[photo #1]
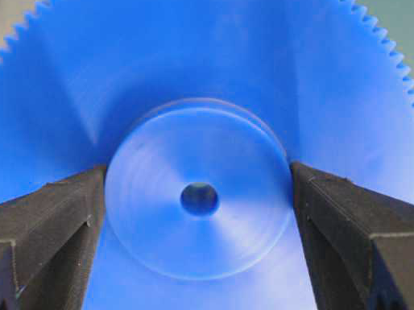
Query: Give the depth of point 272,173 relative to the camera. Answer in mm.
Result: 161
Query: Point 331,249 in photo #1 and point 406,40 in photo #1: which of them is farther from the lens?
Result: point 406,40 in photo #1
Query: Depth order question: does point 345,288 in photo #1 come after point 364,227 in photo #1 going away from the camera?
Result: yes
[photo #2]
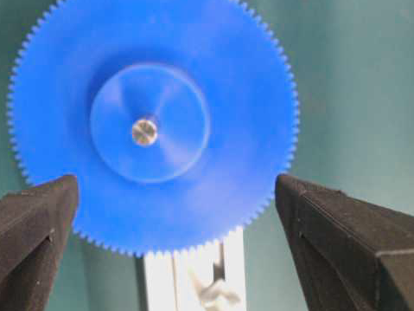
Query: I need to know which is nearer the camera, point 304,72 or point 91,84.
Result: point 91,84
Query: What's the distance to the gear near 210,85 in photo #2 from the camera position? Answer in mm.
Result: 283
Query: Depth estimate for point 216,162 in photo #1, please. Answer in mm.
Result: 161
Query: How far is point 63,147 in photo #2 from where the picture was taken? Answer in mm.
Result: 290
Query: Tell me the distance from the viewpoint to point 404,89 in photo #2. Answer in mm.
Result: 334
